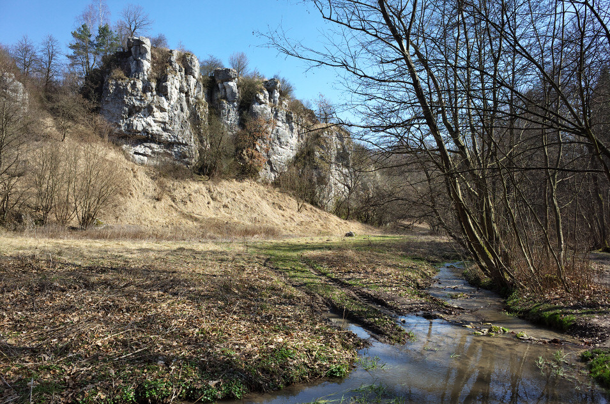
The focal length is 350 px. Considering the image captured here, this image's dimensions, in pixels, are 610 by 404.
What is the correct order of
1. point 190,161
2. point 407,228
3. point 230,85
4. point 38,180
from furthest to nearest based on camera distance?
point 230,85 → point 190,161 → point 38,180 → point 407,228

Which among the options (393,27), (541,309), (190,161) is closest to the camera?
(393,27)

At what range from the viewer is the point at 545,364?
5.55m

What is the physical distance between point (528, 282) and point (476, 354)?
15.7 ft

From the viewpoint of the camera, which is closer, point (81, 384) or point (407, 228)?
point (81, 384)

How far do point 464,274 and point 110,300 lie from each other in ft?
41.8

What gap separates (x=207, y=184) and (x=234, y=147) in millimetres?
6540

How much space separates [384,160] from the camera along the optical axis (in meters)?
7.98

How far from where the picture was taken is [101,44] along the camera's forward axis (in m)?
39.4

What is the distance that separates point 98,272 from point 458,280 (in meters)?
11.9

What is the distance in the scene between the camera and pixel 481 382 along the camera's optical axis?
16.3ft

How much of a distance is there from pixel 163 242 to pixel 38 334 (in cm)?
1338

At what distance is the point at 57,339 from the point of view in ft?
16.0

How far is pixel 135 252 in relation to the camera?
12805mm

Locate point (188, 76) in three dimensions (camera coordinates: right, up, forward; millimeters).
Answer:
(-12443, 13327, 37719)

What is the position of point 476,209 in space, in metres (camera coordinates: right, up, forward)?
(5.08, -0.21, 10.52)

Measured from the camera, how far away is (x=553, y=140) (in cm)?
1032

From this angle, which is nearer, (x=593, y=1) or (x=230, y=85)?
(x=593, y=1)

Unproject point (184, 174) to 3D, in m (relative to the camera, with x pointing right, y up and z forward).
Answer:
(-11.33, 2.59, 33.44)

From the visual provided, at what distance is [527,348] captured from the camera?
6242 millimetres

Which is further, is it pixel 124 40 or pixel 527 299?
pixel 124 40

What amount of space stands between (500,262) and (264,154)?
112 ft

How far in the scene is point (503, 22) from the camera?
15.3 feet
